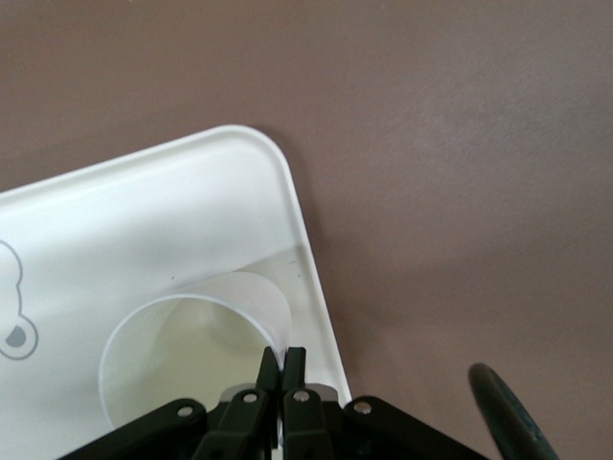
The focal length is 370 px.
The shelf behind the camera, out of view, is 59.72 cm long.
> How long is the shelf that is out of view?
59.72 cm
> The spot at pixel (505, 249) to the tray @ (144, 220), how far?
roughly 214 millimetres
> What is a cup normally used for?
A cup is normally used for holding drinks.
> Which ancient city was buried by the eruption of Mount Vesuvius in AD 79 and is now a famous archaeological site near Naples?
Pompeii
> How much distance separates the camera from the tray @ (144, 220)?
roughly 223 millimetres
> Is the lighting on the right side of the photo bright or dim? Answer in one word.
Dim
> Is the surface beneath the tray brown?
Yes, the surface under the tray is brown.
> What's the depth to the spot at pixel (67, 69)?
roughly 222 millimetres
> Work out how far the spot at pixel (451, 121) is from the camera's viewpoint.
roughly 208 millimetres
